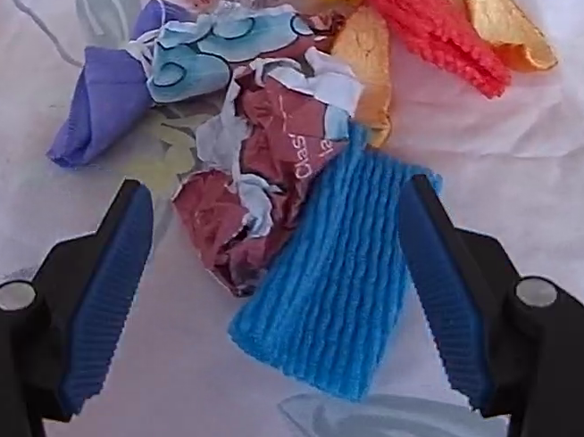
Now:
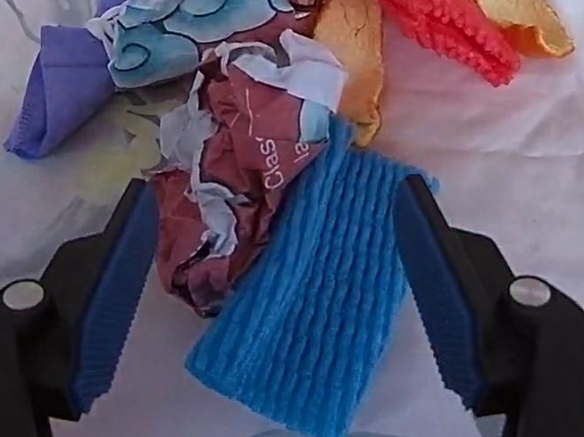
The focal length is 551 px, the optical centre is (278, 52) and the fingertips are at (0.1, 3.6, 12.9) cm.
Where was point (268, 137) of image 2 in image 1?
[299, 134]
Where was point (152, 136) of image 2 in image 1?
[186, 145]
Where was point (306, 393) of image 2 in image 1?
[332, 357]
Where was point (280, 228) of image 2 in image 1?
[308, 213]
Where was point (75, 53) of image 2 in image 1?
[116, 71]
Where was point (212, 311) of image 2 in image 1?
[247, 290]
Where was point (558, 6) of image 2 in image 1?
[544, 27]
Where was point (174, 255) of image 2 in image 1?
[219, 237]
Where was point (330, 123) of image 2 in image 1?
[349, 126]
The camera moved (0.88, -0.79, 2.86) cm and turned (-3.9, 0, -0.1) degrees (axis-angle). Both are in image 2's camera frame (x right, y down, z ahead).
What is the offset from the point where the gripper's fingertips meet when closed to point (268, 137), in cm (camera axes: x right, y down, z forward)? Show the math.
Match in image 1: (299, 134)
Lens distortion: small
Without the rotation = (299, 134) rotated by (3.9, 0, 0.1) degrees = (299, 96)
Shift in y = 96 - 137 = -41 px
Pixels from centre = 96 - 52 = 44 px
Depth = (focal length * move down - pixels from centre * move ahead) / shift = (551 * (-0.79) - 44 * 2.86) / (-41) = (-435.29 - 125.84) / (-41) = -561.13 / (-41) = 13.7 cm
Right of the camera = (x - centre x) * depth / focal length = (268 - 278) * 13.7 / 551 = -0.2 cm
Down from the camera = (y - centre y) * depth / focal length = (137 - 52) * 13.7 / 551 = 2.1 cm
From the fingertips = (right, down, depth) - fingertips = (-0.2, 2.1, 13.7) - (0.1, 3.6, 12.9) = (-0.3, -1.5, 0.8) cm
Between the fingers? maybe
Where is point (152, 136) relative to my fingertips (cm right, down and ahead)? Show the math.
Match in image 1: (186, 145)
Lens distortion: small
Without the rotation = (186, 145) rotated by (3.9, 0, 0.1) degrees = (187, 107)
Shift in x = 187 - 152 = 35 px
Pixels from centre = 187 - 278 = -91 px
Depth = (focal length * move right - pixels from centre * move ahead) / shift = (551 * 0.88 - (-91) * 2.86) / 35 = (484.88 - (-260.26)) / 35 = 745.14 / 35 = 21.3 cm
Right of the camera = (x - centre x) * depth / focal length = (152 - 278) * 21.3 / 551 = -4.9 cm
Down from the camera = (y - centre y) * depth / focal length = (136 - 52) * 21.3 / 551 = 3.2 cm
From the fingertips = (right, down, depth) - fingertips = (-4.9, 3.2, 21.3) - (0.1, 3.6, 12.9) = (-5.0, -0.4, 8.4) cm
Between the fingers? no
